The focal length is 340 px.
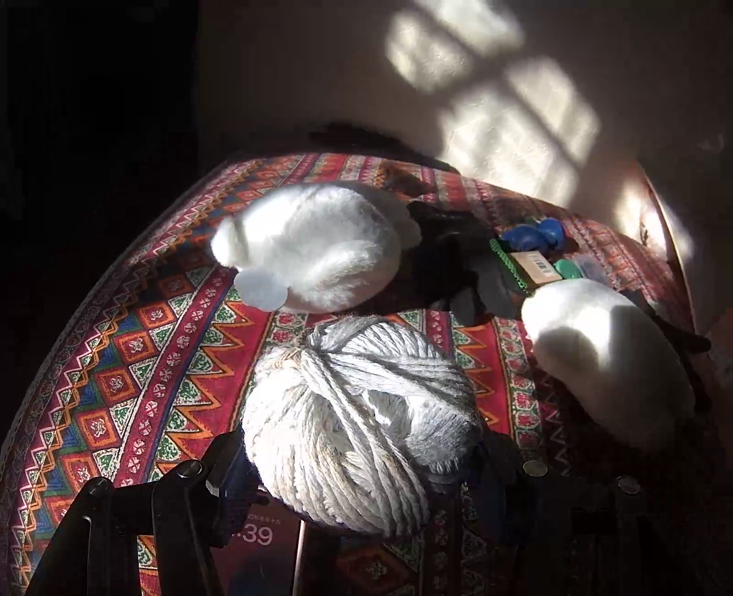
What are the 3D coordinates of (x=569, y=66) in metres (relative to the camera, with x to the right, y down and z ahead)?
(0.414, -0.495, 0.478)

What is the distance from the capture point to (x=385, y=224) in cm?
26.8

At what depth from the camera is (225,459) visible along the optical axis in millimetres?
75

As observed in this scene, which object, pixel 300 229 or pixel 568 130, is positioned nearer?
pixel 300 229

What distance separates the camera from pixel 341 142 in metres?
0.660

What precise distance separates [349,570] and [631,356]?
10.22 inches

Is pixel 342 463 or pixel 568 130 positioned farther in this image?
pixel 568 130

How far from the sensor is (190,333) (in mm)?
259

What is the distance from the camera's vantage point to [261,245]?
250 millimetres

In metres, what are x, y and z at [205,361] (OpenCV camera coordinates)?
(-0.125, 0.040, 0.243)

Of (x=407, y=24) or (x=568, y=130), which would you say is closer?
(x=407, y=24)

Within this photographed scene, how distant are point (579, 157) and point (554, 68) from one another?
21.4cm

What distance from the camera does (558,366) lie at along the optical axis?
25.3 centimetres

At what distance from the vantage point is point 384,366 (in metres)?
0.084

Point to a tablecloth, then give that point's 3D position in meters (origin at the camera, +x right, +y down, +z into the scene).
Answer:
(150, 349), at (-0.177, 0.033, 0.241)

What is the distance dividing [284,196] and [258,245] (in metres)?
0.046

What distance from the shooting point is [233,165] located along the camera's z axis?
52.4 cm

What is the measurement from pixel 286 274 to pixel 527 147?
64.5cm
